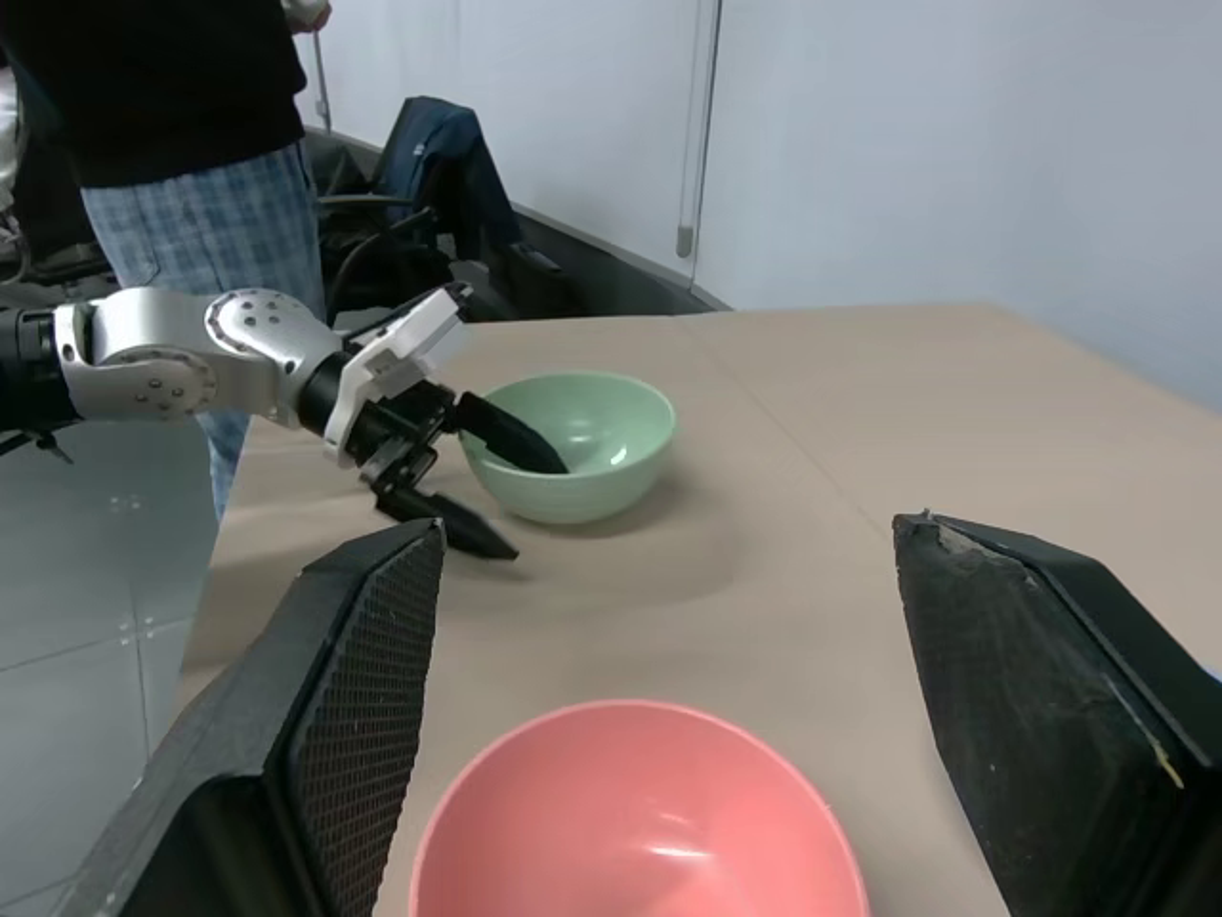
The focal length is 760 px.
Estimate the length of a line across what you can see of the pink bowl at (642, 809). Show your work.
Physical span ≈ 12.5 cm
Endpoints: (438, 809), (827, 809)
Span in pixels = 827 - 438 = 389 px
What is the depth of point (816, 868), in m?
0.24
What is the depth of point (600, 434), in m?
0.51
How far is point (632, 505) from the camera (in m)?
0.47
